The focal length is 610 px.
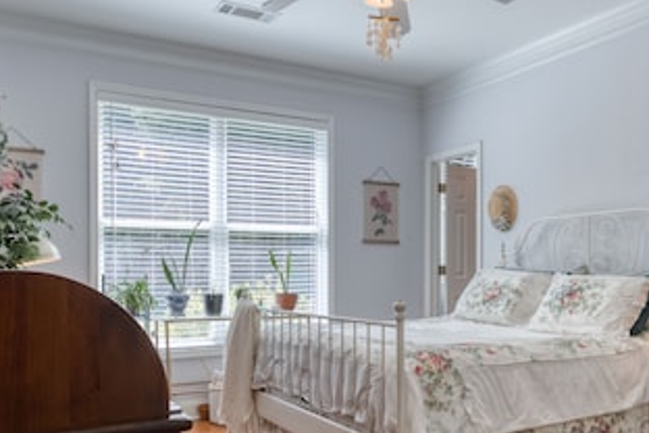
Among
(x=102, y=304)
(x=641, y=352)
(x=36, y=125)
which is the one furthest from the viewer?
(x=36, y=125)

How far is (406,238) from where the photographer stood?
550cm

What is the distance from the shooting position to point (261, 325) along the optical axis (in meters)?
3.32

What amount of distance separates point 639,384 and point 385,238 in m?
2.82

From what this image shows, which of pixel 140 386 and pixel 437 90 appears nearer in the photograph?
pixel 140 386

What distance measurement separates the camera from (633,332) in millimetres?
3076

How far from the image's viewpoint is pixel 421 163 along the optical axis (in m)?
5.65

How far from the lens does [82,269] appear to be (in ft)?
14.3

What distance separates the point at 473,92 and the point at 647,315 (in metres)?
2.57

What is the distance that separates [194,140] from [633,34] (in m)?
3.14

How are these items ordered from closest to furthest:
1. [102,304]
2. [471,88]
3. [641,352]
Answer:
[102,304]
[641,352]
[471,88]

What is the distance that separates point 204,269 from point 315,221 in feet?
3.33

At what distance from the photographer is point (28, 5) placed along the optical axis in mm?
4119

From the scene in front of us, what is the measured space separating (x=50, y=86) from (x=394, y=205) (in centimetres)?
283

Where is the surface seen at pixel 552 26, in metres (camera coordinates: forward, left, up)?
(4.16, -1.56, 1.27)

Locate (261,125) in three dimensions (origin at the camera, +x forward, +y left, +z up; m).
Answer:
(5.03, 0.49, 0.71)

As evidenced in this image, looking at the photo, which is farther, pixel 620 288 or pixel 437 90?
pixel 437 90

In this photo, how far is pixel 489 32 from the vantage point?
4309 millimetres

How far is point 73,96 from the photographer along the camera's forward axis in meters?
4.42

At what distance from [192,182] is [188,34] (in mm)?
1052

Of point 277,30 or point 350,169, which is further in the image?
point 350,169

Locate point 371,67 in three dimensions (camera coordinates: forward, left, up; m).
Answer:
(5.12, -0.40, 1.20)

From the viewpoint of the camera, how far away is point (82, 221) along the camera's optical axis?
172 inches
